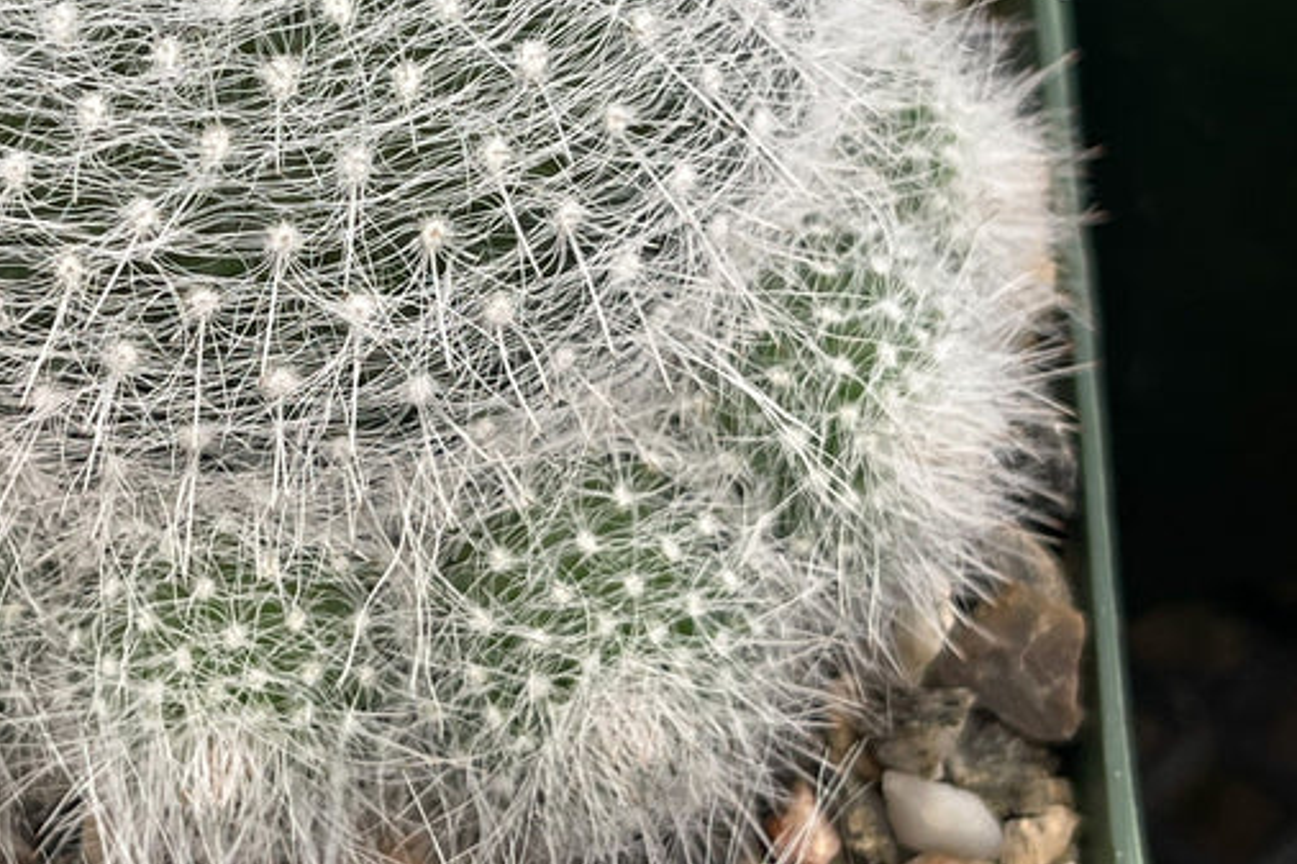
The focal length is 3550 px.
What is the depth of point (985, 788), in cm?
19.2
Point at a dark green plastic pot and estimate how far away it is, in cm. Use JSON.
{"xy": [1085, 560], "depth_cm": 19.7}
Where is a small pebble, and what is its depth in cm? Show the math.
Position in the image: (1024, 649)
Edges: (1021, 534), (1026, 737)
Size in the image = sqrt((1026 - 1021)^2 + (737 - 534)^2) = 203 px
Real size ≈ 1.1 cm
Depth = focal length * real size / size in the image = 3550 * 1.1 / 203 = 19.2 cm
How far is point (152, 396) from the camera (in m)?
0.166
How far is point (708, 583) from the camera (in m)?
0.179
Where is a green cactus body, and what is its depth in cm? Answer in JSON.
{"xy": [267, 14], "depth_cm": 16.2}
